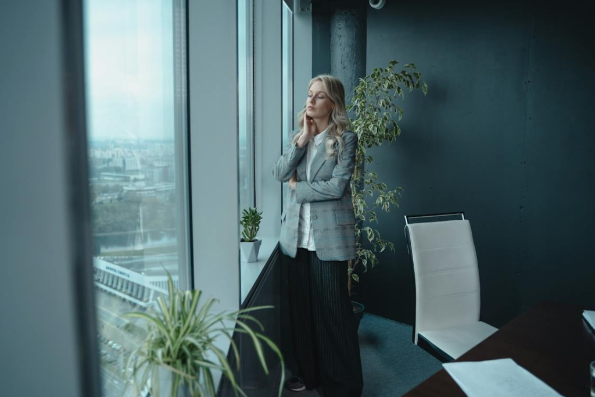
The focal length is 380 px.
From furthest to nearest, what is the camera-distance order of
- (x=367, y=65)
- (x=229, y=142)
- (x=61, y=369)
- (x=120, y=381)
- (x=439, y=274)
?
(x=367, y=65) → (x=439, y=274) → (x=229, y=142) → (x=120, y=381) → (x=61, y=369)

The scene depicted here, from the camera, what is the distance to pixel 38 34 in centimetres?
48

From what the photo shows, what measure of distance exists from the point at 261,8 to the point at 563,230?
110 inches

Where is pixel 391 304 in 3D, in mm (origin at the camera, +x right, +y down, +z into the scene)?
(885, 997, 3594)

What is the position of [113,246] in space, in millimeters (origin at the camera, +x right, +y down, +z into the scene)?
(-414, 109, 859)

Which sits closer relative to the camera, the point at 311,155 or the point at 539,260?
the point at 311,155

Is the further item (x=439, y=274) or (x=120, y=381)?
(x=439, y=274)

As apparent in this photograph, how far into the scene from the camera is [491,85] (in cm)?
302

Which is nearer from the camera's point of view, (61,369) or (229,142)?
(61,369)

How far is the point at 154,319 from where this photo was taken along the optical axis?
0.59 metres

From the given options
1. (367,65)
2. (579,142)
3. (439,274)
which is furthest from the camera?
(367,65)

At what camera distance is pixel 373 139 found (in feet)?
10.3

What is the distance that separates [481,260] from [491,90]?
1.38 meters

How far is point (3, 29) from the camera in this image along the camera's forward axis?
1.55 ft

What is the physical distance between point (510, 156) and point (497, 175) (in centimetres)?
18

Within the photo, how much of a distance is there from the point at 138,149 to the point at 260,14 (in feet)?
7.31

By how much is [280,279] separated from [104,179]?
206cm

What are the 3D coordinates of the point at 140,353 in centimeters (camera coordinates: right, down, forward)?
(-24, 24, 58)

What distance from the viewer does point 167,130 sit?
49.4 inches

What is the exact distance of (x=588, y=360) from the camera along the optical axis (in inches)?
45.9

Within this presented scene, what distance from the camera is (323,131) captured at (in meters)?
2.39

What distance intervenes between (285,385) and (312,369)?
258 mm

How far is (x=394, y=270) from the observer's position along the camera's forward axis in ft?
11.6
